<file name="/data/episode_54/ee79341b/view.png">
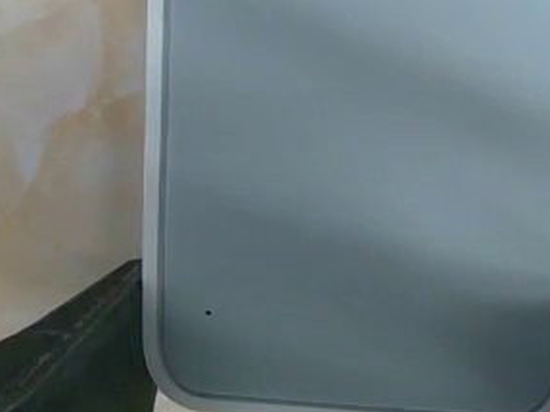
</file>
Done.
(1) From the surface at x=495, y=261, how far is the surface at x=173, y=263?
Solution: 2.0 in.
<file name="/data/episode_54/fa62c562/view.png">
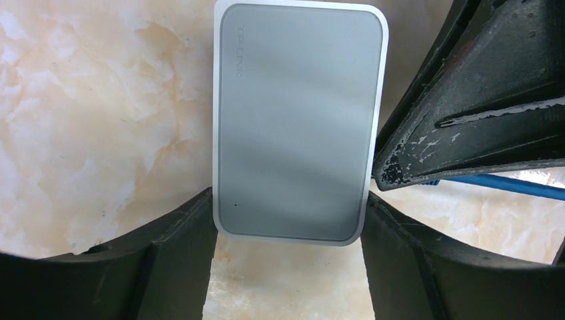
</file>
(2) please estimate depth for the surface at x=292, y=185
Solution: 5.0 in.
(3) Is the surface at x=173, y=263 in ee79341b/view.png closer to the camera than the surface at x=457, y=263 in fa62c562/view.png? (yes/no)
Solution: No.
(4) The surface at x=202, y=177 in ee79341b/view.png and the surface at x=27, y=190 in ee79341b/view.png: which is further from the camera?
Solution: The surface at x=27, y=190 in ee79341b/view.png.
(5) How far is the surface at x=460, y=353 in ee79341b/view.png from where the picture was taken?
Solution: 5.1 in.
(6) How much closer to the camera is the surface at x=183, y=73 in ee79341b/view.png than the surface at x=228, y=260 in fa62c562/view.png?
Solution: 1.3 in.
